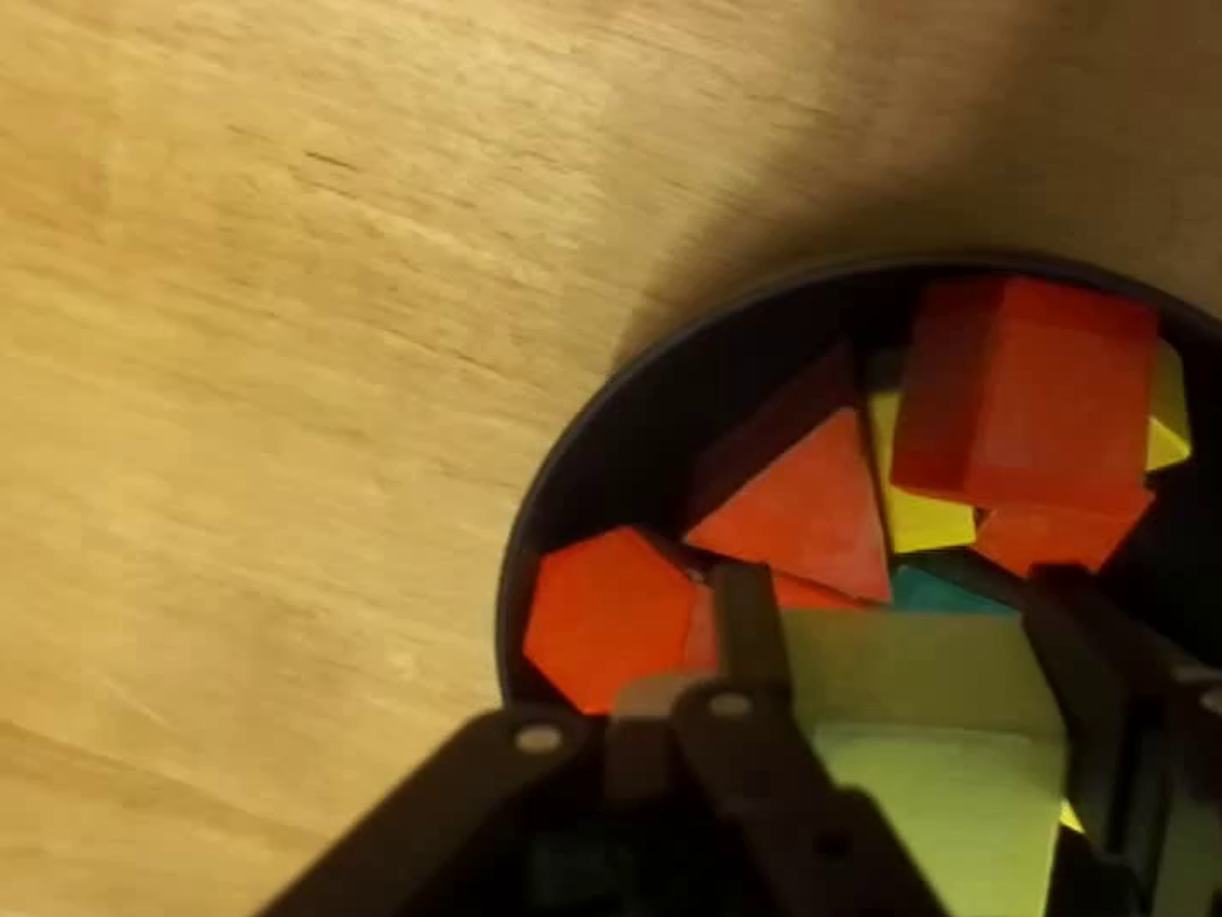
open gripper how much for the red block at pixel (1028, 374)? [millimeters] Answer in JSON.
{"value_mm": 42}

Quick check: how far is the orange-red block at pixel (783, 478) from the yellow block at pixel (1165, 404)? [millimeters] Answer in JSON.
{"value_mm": 69}

